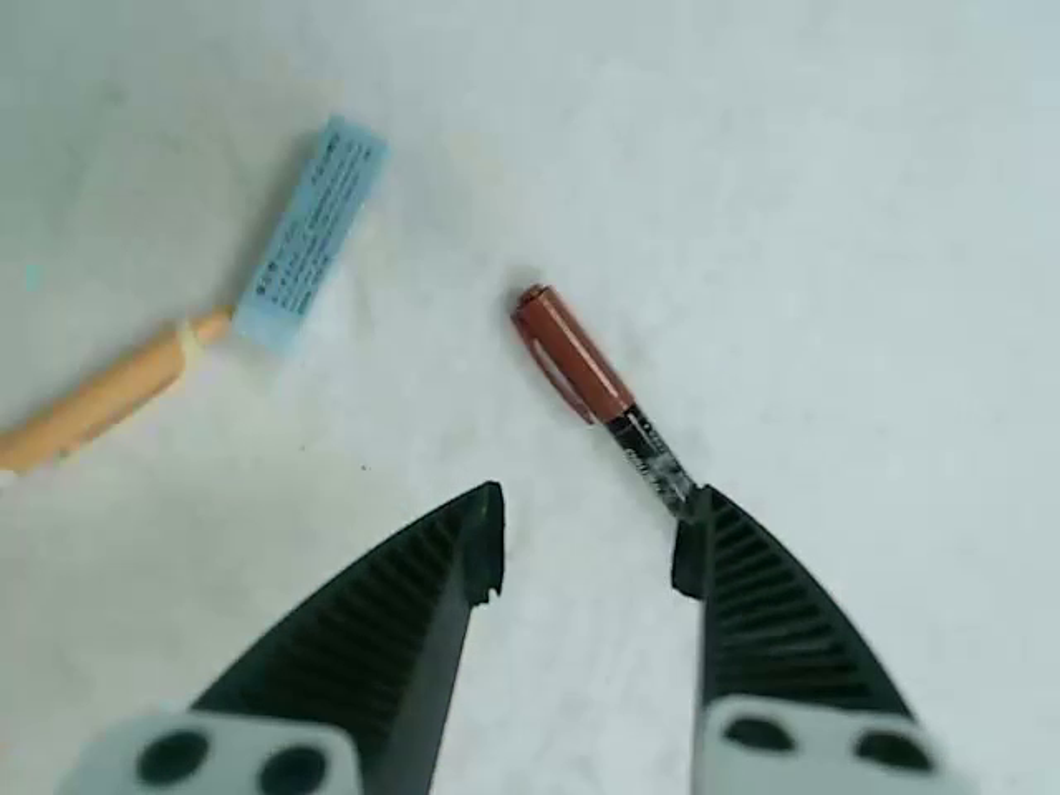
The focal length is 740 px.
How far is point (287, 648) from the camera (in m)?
0.092
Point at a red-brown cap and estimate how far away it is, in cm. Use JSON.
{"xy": [572, 363], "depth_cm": 21.9}
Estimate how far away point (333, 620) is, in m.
0.097
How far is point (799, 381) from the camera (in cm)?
23.4
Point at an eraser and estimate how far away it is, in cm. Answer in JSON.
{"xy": [337, 181], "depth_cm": 20.4}
